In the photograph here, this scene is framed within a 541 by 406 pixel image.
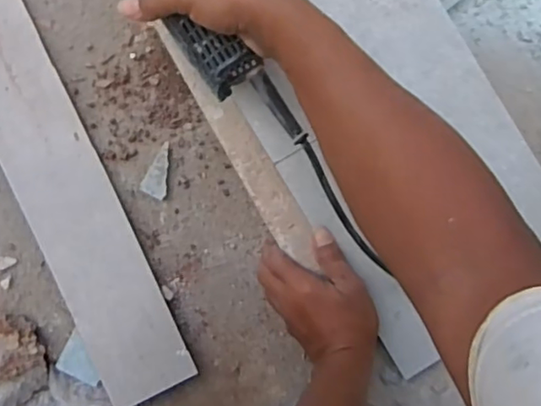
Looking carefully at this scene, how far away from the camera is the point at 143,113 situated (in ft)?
2.055

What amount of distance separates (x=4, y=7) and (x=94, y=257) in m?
0.288

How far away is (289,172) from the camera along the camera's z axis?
1.730ft

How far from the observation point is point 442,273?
319mm

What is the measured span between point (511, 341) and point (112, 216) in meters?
0.447

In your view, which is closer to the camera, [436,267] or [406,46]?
[436,267]

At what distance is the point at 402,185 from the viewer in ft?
1.101

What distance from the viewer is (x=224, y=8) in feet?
1.322

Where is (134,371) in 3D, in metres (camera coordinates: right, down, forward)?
(-0.145, 0.177, 0.619)

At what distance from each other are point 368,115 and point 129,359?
0.403m

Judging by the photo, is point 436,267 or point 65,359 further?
point 65,359

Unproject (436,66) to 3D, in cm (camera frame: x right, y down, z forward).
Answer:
(15.2, -12.6, 52.8)

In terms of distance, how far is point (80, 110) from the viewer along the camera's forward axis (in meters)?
0.621

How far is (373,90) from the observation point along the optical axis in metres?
0.357

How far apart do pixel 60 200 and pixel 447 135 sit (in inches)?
16.71

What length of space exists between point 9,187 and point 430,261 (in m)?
0.471

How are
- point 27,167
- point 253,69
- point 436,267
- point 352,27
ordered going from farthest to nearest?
point 27,167 → point 352,27 → point 253,69 → point 436,267

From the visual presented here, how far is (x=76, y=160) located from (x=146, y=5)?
236 mm

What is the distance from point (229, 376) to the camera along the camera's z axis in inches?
25.53

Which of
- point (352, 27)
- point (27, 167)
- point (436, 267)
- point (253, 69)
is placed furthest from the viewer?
point (27, 167)

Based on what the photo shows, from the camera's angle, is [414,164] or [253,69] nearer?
[414,164]

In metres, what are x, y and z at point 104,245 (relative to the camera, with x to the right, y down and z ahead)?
(-0.178, 0.044, 0.615)

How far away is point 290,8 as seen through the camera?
38.3 cm
